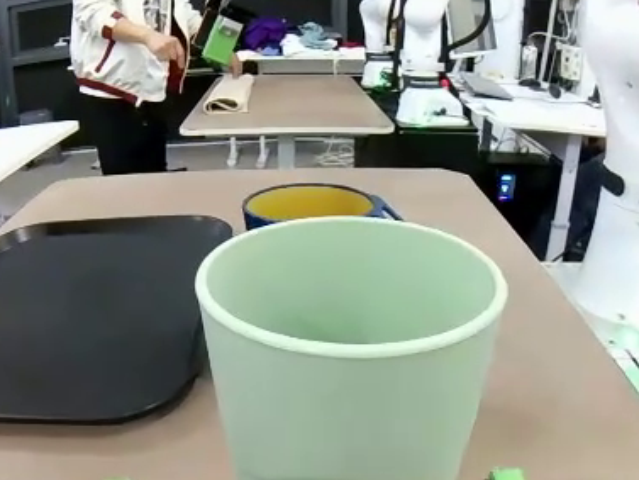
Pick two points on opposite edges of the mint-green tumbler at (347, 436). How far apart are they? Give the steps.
Physical size ≈ 7.2 cm
Edges: (232, 459), (477, 412)
Size in pixels = sqrt((477 - 232)^2 + (459 - 412)^2) = 249 px
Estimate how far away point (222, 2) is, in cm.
46.6
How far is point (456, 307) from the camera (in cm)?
19.2
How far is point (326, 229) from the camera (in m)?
0.205
